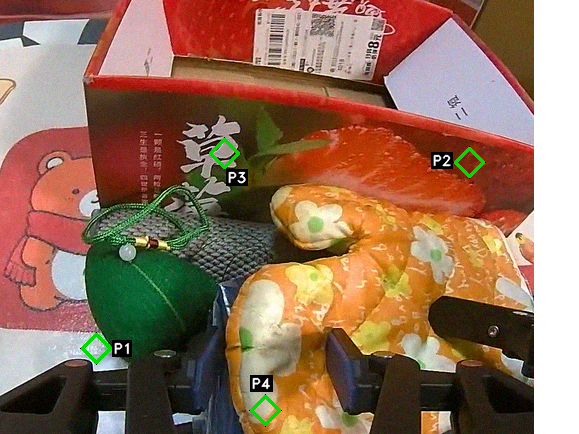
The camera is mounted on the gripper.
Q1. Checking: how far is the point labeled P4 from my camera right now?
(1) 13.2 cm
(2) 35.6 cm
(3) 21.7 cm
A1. (1)

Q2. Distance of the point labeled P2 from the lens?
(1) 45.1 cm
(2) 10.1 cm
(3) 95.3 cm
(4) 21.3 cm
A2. (4)

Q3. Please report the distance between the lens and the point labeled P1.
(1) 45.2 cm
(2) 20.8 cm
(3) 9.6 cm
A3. (2)

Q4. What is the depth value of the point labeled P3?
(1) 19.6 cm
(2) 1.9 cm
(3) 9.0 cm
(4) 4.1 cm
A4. (1)

